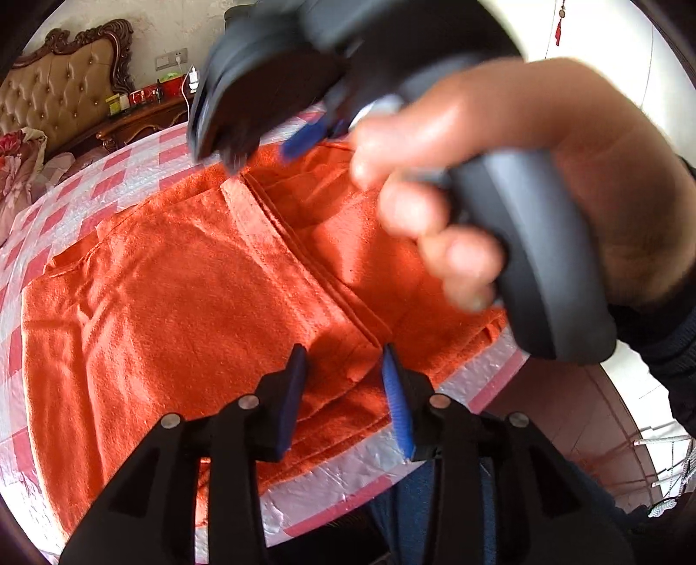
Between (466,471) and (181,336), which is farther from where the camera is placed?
(181,336)

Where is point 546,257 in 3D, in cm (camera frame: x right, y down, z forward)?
(5.7, -0.8, 6.0)

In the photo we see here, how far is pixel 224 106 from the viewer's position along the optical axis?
0.073 meters

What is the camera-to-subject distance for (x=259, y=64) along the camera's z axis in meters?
0.057

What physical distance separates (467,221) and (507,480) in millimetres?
79

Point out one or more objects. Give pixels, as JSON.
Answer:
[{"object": "sleeve", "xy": [661, 343]}]

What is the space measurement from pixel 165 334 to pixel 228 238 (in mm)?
78

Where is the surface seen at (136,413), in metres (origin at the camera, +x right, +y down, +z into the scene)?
(-0.109, 0.066, 0.095)

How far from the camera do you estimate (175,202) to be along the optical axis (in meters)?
0.172

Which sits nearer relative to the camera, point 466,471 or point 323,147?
point 466,471

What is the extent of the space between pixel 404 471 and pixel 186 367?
0.390 ft

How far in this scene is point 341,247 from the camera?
0.171m

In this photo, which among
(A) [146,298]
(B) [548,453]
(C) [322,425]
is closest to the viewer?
(B) [548,453]

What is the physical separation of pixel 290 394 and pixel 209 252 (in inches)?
4.68

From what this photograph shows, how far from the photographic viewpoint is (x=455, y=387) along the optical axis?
12.9 centimetres

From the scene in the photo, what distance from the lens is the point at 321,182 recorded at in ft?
0.683

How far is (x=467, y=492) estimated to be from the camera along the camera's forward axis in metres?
0.042

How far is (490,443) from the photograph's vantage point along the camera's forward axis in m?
0.063
